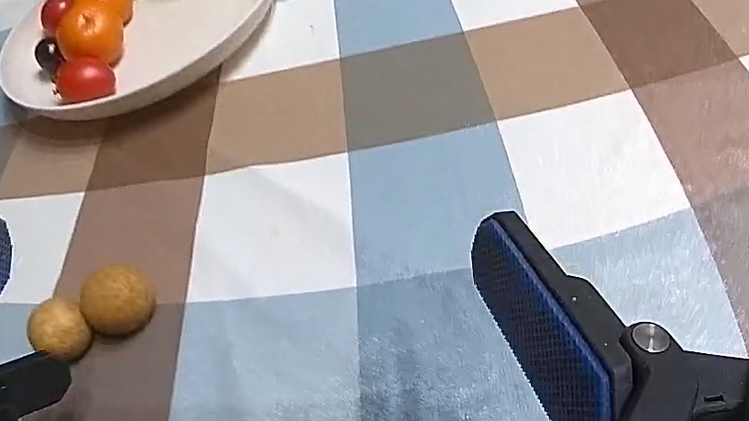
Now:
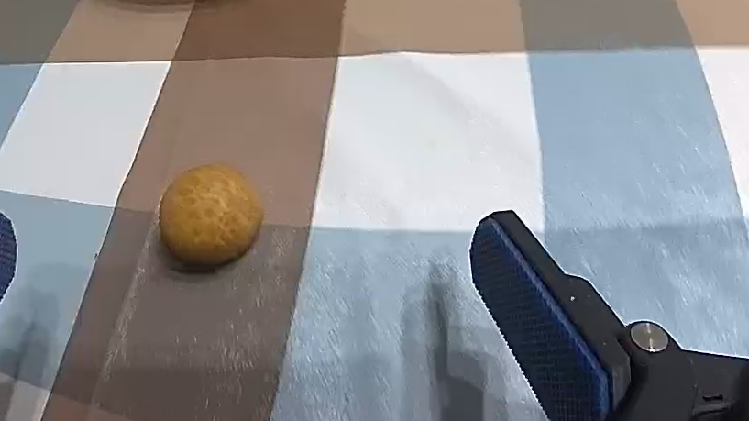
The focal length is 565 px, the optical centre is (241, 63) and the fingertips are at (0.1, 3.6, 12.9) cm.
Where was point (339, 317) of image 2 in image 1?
[210, 364]
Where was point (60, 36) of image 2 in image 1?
[0, 177]
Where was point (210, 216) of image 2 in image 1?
[117, 299]
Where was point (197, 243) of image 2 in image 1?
[108, 318]
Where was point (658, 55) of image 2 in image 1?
[463, 134]
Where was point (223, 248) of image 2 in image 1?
[126, 322]
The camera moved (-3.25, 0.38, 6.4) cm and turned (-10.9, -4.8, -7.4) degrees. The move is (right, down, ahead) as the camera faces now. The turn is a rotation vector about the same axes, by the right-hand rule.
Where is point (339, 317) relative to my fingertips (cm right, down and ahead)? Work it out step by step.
Match in image 1: (210, 364)
Lens distortion: too large to triangulate
Estimated depth ≈ 13.5 cm
Right of the camera ≈ 2.6 cm
Down from the camera ≈ 6.6 cm
Offset = (right, down, depth) - fingertips = (2.6, 6.6, 13.5) - (0.1, 3.6, 12.9) = (2.5, 3.0, 0.6) cm
Would closing now pinch that exact spot? no
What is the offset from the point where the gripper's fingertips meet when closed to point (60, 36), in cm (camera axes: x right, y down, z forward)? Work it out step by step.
Match in image 1: (0, 177)
Lens distortion: too large to triangulate
Estimated depth ≈ 25.6 cm
Right of the camera ≈ -8.5 cm
Down from the camera ≈ -1.3 cm
Offset = (right, down, depth) - fingertips = (-8.5, -1.3, 25.6) - (0.1, 3.6, 12.9) = (-8.6, -4.9, 12.7) cm
Would closing now pinch that exact spot? no
